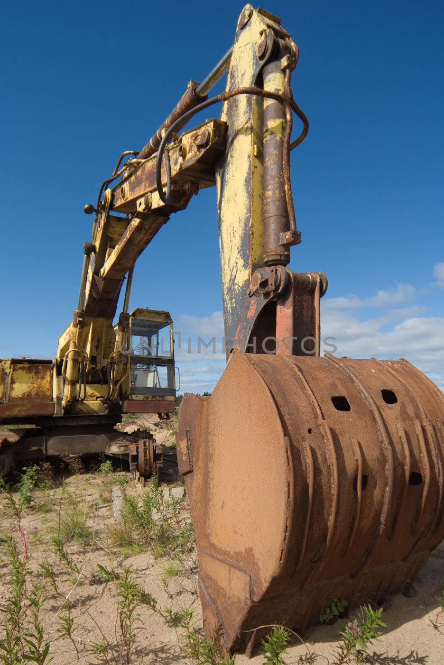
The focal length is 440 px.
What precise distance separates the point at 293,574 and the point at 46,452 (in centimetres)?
653

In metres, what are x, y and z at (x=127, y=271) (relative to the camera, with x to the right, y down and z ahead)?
(-1.39, -0.90, 6.54)

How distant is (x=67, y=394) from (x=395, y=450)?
20.8 feet

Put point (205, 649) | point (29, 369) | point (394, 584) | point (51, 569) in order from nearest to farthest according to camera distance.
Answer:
1. point (205, 649)
2. point (394, 584)
3. point (51, 569)
4. point (29, 369)

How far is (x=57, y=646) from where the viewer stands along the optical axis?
2527 millimetres

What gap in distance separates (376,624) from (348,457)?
0.86 meters

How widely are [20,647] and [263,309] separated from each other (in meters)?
2.25

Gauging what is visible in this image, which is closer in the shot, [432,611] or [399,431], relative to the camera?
[399,431]

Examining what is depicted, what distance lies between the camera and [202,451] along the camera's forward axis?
2647 mm

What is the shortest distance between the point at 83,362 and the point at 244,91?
5.66 metres

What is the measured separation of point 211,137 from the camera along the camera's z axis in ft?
11.2

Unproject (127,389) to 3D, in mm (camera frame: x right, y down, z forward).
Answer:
(-1740, 1062, 8125)

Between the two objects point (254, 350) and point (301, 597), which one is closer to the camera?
point (301, 597)

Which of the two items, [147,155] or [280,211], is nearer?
[280,211]

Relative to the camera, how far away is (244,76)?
131 inches

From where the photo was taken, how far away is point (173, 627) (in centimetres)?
264

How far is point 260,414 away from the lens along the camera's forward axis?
6.92 feet

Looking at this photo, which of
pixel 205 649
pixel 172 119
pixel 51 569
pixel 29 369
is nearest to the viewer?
pixel 205 649

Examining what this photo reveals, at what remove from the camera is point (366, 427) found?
222 centimetres

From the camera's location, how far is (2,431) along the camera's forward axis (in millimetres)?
7700

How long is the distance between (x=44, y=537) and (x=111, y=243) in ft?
13.6

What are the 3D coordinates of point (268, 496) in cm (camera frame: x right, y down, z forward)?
(21, 75, 200)

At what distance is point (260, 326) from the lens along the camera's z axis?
9.58 feet
